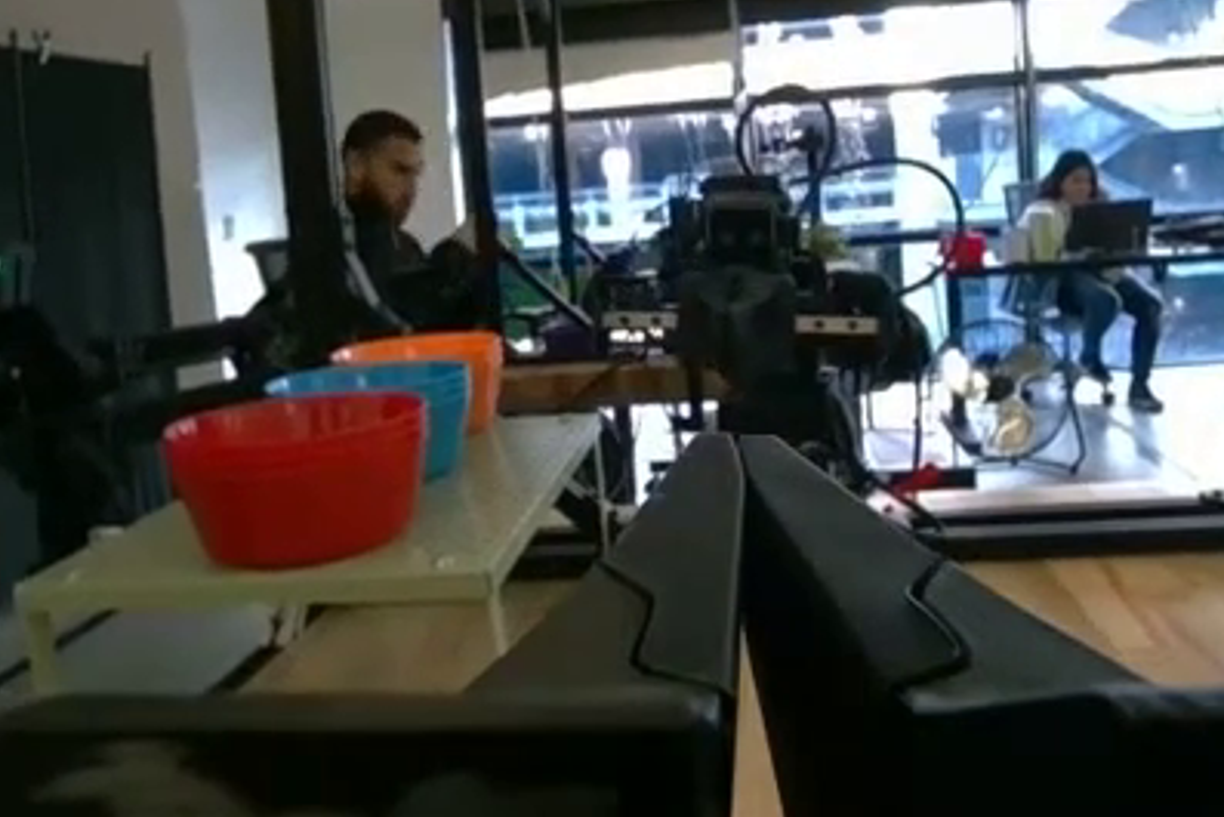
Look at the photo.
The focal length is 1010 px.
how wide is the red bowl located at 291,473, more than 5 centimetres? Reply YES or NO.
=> YES
